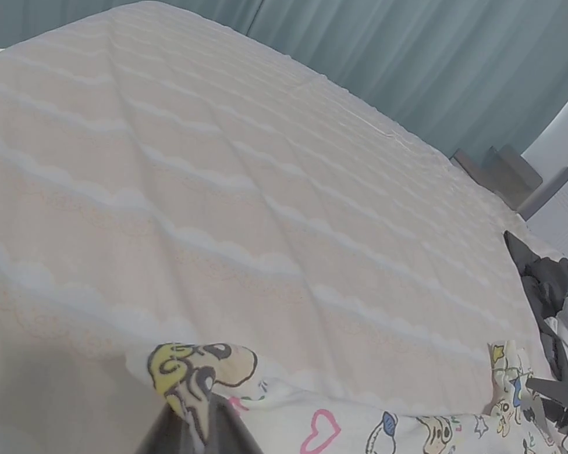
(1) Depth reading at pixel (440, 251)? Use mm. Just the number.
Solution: 444
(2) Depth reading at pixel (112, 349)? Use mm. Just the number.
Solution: 118
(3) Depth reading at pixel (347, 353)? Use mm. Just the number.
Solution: 204
